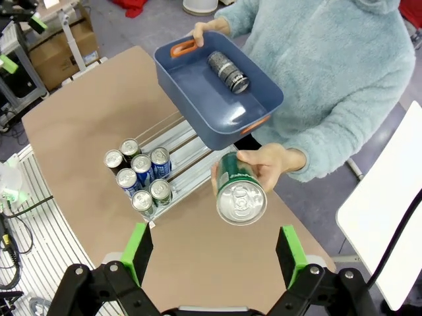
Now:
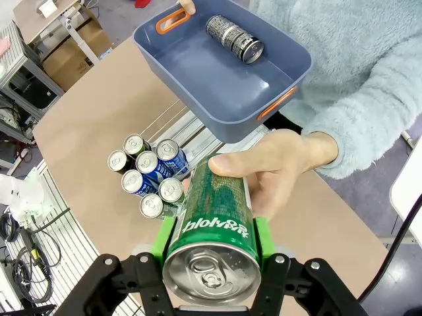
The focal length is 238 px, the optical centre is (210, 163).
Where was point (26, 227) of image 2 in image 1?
[1, 211]
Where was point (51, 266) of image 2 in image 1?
[20, 253]
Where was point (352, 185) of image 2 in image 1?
[302, 211]
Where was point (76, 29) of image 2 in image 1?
[69, 26]
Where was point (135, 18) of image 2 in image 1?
[123, 27]
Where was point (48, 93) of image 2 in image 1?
[29, 84]
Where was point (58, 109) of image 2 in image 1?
[51, 102]
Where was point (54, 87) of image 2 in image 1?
[36, 78]
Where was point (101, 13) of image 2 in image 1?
[92, 14]
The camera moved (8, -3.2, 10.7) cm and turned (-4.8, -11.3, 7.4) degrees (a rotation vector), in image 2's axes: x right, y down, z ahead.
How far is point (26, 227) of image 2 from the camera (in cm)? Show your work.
Same point in image 1: (1, 211)
Lens distortion: too large to triangulate
Depth by eye ≈ 72.4 cm
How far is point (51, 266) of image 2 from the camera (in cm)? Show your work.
Same point in image 1: (20, 253)
Lens distortion: too large to triangulate
Depth by eye ≈ 72.9 cm
